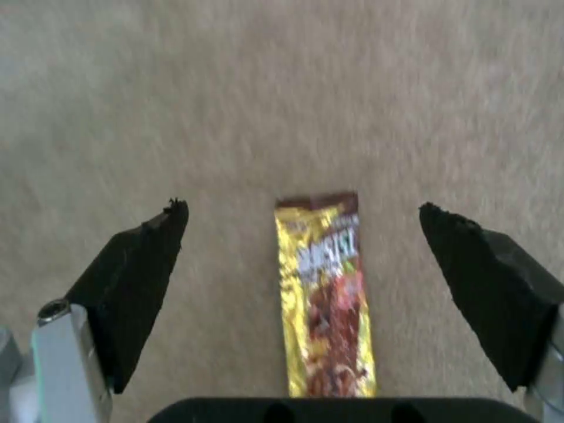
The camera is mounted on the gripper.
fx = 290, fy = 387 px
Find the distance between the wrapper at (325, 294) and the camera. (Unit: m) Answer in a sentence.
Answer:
The wrapper at (325, 294) appears at a camera distance of 0.232 m.
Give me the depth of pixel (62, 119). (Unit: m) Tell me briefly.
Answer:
Pixel (62, 119) appears at a camera distance of 0.262 m.
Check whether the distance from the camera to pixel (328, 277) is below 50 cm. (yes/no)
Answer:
Yes.
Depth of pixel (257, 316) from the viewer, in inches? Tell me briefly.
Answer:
Looking through the camera, pixel (257, 316) is about 9.3 in away.
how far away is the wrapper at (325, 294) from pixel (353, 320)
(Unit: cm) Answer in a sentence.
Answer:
The distance from pixel (353, 320) to the wrapper at (325, 294) is 2.9 cm.
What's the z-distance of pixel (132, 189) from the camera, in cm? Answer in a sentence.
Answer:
In this image, the depth of pixel (132, 189) is roughly 25.2 cm.
